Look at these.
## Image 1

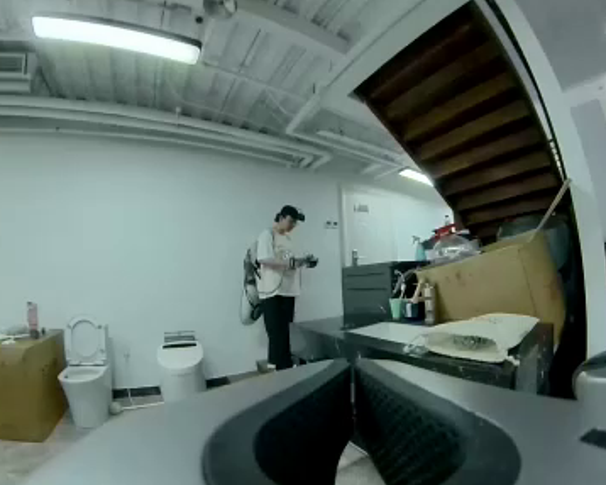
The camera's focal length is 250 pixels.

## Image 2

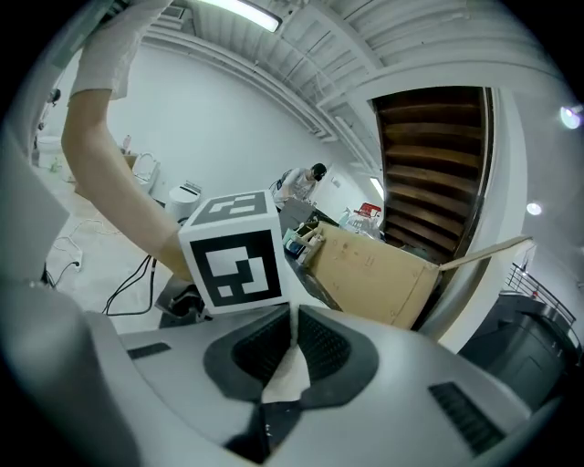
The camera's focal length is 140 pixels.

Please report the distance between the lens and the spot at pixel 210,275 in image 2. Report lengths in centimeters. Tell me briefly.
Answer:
It's roughly 8 cm from the lens.
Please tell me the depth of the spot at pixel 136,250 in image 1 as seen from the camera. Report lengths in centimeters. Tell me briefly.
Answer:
The spot at pixel 136,250 in image 1 sits about 232 cm away.
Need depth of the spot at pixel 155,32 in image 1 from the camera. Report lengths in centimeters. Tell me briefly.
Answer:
That's 127 cm.
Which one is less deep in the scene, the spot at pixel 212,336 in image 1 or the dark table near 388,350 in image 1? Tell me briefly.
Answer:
It's the dark table near 388,350 in image 1.
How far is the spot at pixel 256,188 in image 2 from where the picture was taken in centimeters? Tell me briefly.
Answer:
Approximately 239 cm.
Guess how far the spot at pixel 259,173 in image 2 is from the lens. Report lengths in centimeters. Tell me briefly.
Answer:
It's roughly 229 cm from the lens.
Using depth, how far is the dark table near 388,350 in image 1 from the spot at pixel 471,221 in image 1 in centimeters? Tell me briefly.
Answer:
The distance is about 280 cm.
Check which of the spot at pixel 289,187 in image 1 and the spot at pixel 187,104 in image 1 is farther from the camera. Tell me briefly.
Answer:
Farther: the spot at pixel 289,187 in image 1
